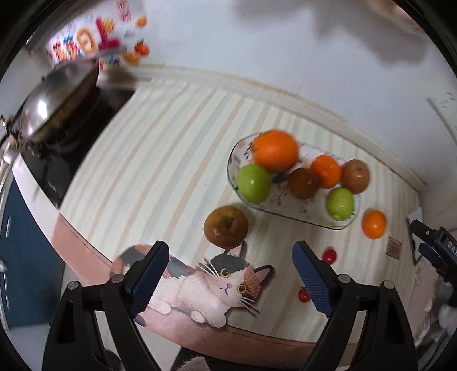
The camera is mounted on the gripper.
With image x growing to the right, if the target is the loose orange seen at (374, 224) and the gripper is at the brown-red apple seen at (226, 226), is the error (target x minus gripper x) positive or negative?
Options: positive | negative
positive
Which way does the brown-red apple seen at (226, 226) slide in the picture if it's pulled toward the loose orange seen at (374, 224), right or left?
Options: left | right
right
